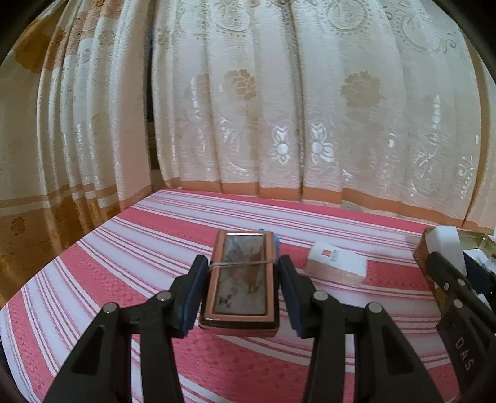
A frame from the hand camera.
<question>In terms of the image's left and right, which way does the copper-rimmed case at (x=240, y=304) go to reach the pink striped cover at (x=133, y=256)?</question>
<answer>left</answer>
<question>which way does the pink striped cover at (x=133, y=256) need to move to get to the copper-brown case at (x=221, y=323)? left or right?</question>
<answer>right</answer>
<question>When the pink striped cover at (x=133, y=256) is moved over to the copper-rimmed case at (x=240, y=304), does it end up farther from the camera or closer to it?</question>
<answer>closer</answer>
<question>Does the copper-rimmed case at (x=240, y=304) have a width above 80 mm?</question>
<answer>no</answer>
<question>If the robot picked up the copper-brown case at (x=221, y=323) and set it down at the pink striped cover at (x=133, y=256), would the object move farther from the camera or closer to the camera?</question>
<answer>farther</answer>
